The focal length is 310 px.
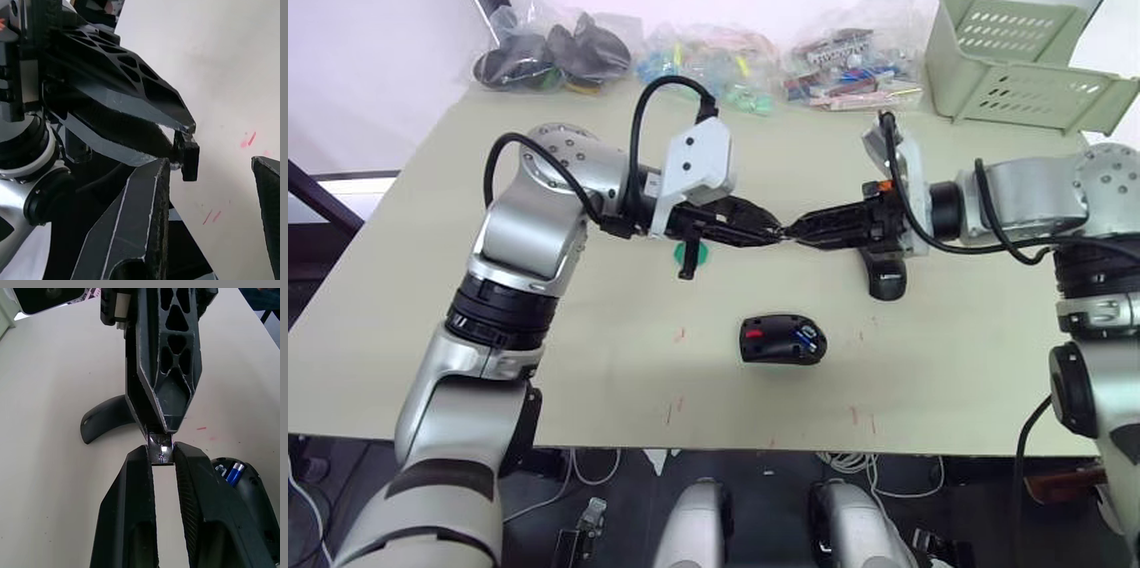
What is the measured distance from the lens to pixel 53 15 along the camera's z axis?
135 millimetres

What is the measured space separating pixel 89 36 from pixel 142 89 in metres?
0.045

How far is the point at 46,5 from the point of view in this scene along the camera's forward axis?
0.132 m

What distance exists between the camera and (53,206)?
0.317 m

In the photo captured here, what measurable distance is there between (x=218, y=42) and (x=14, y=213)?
0.911ft

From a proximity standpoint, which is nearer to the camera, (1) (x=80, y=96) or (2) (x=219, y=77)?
(1) (x=80, y=96)

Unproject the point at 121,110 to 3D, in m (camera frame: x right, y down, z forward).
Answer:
(-0.007, -0.011, 0.117)

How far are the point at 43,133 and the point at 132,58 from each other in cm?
19.8

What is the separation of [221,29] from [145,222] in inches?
12.12

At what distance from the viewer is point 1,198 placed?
31.1 centimetres

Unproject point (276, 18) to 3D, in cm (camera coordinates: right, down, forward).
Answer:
(12.1, -10.9, 25.6)

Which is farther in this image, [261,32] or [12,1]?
[261,32]

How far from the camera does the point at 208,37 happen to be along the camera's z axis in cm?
34.2

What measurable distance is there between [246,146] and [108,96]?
18.8 cm

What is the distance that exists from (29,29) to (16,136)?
0.525 ft

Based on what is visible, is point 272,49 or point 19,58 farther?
point 272,49

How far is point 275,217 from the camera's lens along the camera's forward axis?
0.240 feet

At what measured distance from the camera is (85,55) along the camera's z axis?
127 mm

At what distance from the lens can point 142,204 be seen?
0.069 m

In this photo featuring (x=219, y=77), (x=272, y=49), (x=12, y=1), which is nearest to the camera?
(x=12, y=1)

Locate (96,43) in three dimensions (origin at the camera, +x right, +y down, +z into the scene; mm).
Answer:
(-18, -40, 130)

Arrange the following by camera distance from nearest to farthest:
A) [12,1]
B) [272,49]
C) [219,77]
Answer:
[12,1], [272,49], [219,77]

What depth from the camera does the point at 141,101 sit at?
0.108m
